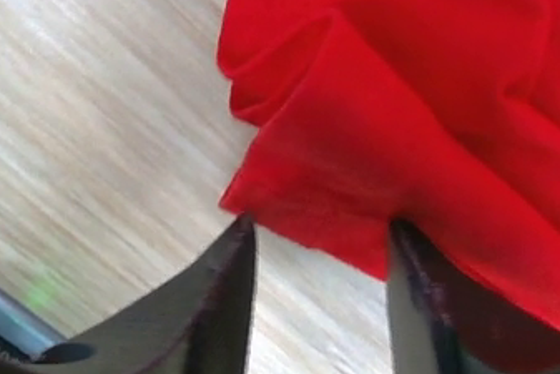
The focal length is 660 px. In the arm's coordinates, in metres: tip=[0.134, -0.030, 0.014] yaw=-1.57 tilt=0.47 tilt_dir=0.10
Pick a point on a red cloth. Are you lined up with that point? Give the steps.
Red cloth: at (545, 20)
Where the gripper would land: (324, 235)
Gap right in the image ≈ 0.044 m
Gap up in the image ≈ 0.050 m
Image right, in the arm's axes = (cos(yaw), sin(yaw)) = (cos(-1.57), sin(-1.57)) = (0.001, -1.000)
Image up, in the arm's axes = (-sin(yaw), cos(yaw)) = (1.000, 0.001)
Move = gap right × image right + gap up × image up = 0.044 × (0.001, -1.000) + 0.050 × (1.000, 0.001) = (0.050, -0.044) m
Goal = tip + move = (0.134, -0.030) + (0.050, -0.044) = (0.184, -0.074) m
Distance to move = √(0.050² + (-0.044)²) = 0.067 m
Lined up (within 0.02 m)? 0.067 ≥ 0.02, so no
